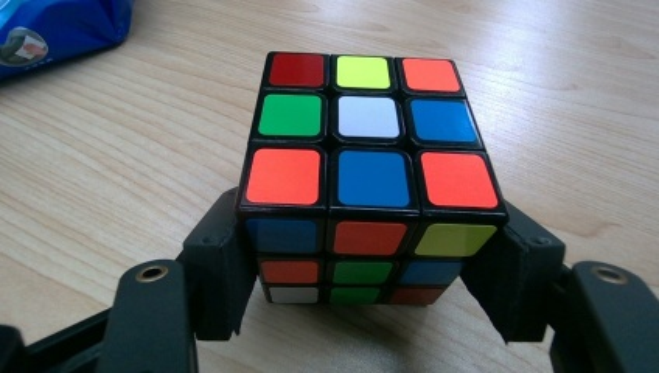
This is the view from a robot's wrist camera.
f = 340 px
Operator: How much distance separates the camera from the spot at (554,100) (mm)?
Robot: 186 millimeters
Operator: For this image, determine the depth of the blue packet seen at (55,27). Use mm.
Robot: 161 millimeters
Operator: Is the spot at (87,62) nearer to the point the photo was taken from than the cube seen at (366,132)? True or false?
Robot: false
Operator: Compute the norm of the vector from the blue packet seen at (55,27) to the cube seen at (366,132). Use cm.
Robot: 17.7 centimeters
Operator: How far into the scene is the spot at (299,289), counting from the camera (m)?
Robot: 0.091 meters
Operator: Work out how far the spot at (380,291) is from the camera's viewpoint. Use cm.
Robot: 9.1 centimeters
